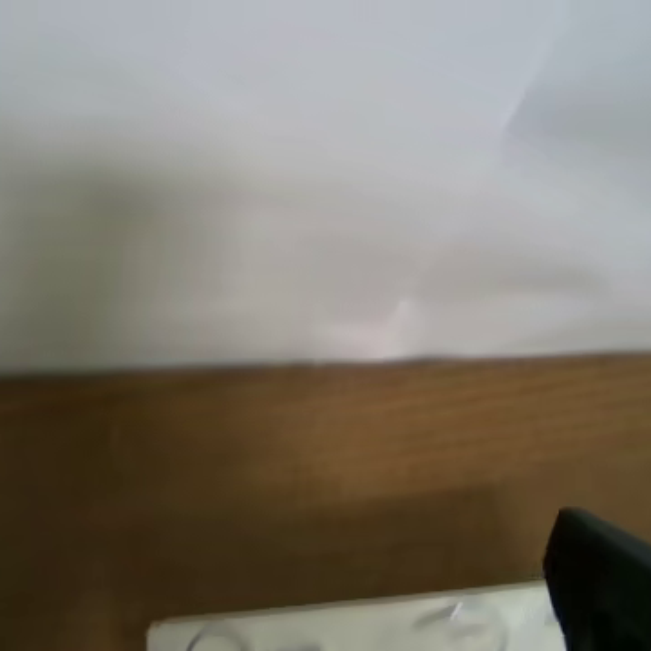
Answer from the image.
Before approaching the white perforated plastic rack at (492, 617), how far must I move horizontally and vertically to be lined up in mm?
right by 74 millimetres and down by 93 millimetres
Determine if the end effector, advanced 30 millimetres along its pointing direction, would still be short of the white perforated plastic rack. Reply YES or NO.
YES
